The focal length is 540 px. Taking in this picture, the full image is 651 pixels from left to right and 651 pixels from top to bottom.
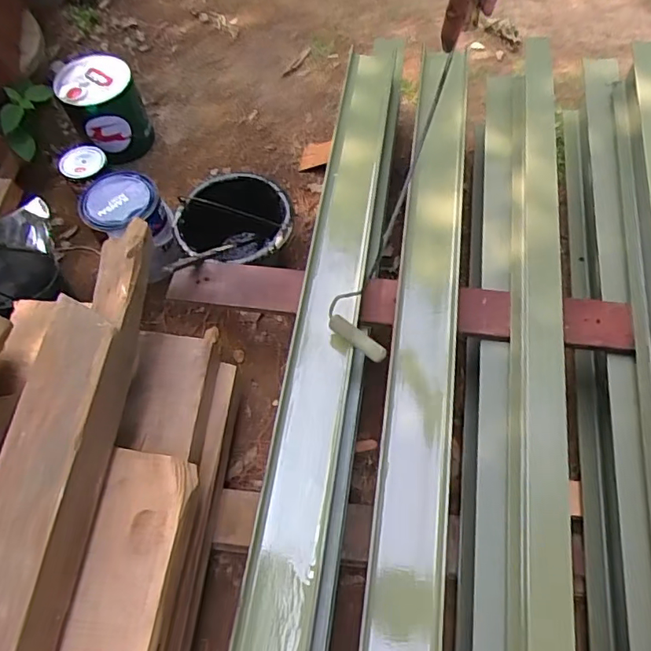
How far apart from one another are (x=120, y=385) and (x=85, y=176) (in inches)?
28.62

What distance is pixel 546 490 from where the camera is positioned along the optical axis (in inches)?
38.25

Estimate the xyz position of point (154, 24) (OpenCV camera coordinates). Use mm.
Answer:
(-556, -977, 1744)

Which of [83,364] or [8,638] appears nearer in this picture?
[8,638]

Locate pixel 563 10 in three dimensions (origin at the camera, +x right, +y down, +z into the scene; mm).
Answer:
(773, -1023, 1744)

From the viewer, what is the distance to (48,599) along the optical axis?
61.7 cm

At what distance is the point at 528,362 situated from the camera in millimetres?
865

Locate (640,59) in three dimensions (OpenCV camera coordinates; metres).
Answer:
(0.598, -0.505, 1.020)

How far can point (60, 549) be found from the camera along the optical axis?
644 mm

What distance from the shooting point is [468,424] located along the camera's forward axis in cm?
91.7

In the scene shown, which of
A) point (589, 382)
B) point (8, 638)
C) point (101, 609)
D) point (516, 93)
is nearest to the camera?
point (8, 638)

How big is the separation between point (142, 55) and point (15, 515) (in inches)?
58.26

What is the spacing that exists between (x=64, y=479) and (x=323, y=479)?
1.139ft

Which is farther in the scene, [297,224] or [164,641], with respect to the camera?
[297,224]

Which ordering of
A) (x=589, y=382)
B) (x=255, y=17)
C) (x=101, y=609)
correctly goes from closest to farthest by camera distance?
(x=101, y=609) < (x=589, y=382) < (x=255, y=17)

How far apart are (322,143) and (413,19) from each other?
0.675 m

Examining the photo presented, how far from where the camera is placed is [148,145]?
1450mm

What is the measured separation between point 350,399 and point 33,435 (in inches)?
17.74

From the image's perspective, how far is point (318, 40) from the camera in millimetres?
1659

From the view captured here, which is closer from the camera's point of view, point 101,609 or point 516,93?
point 101,609

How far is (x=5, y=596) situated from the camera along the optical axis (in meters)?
0.604

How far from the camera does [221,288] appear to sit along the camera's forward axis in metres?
0.955

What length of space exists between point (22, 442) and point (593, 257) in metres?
1.090
